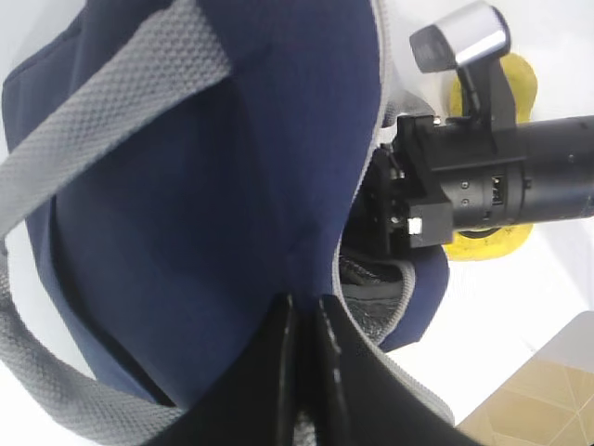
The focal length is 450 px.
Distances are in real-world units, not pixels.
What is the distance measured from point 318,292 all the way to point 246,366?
3.6cm

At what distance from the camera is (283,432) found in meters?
0.064

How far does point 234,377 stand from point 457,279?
0.297m

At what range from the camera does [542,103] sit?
37.3cm

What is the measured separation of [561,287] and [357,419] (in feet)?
1.294

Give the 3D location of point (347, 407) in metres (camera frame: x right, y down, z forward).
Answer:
(0.007, 0.030, 0.070)

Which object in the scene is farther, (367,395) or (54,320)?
(54,320)

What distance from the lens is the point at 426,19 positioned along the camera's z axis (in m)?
0.322

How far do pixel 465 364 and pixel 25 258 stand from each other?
302 millimetres

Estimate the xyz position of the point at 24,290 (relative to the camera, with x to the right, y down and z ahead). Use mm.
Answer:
(-136, 39, 228)

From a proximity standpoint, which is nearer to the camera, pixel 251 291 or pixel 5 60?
pixel 251 291

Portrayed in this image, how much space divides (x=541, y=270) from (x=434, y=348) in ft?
0.407

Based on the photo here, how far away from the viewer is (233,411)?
68 mm

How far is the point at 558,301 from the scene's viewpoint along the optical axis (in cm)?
39.3

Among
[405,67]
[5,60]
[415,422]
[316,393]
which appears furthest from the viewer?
[405,67]

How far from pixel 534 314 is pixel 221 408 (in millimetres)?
377

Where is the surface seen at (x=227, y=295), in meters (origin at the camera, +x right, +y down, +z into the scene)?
(-0.020, 0.023, 0.125)

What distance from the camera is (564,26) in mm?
381

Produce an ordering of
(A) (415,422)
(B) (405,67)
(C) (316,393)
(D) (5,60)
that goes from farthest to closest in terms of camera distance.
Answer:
(B) (405,67), (D) (5,60), (C) (316,393), (A) (415,422)

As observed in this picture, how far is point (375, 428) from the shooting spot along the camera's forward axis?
0.064 metres

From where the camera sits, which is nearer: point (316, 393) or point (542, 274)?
point (316, 393)

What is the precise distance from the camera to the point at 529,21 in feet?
1.193

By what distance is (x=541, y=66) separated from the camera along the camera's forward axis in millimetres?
371
